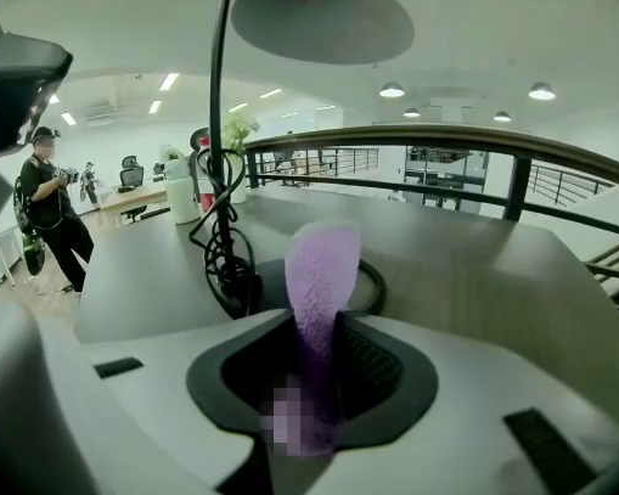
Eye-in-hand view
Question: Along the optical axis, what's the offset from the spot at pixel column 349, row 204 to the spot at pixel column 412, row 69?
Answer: ~207.4 centimeters

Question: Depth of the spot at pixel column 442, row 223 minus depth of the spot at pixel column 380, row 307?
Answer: ~19.8 centimeters

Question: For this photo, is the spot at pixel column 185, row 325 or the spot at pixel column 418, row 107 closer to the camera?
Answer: the spot at pixel column 185, row 325

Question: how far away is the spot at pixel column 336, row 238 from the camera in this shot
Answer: ~10.3 centimeters

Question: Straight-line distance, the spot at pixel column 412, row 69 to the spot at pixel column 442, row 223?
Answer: ~497.9 centimeters

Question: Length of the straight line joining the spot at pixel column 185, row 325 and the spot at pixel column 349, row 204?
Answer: ~53.3 centimeters

